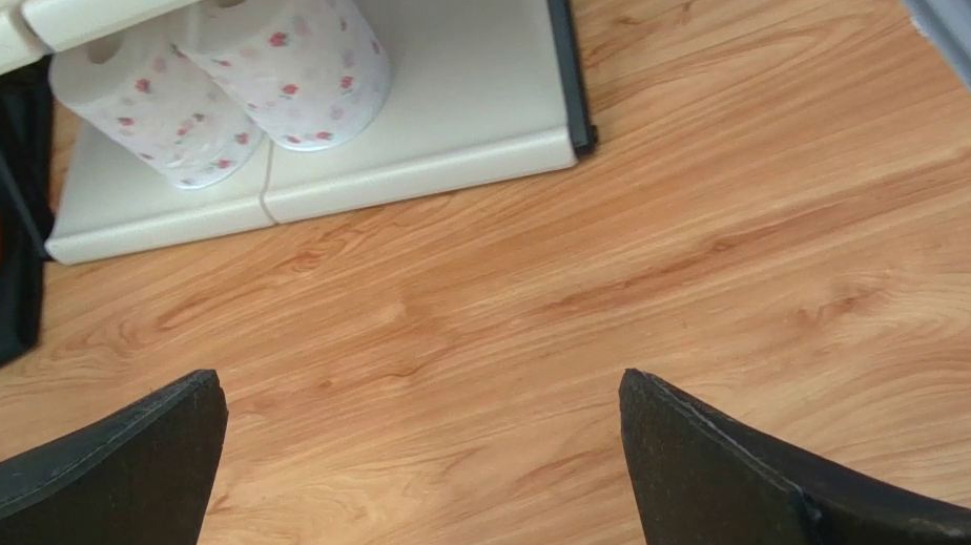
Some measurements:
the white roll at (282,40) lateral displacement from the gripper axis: left: 0.083 m
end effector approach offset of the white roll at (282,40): 0.300 m
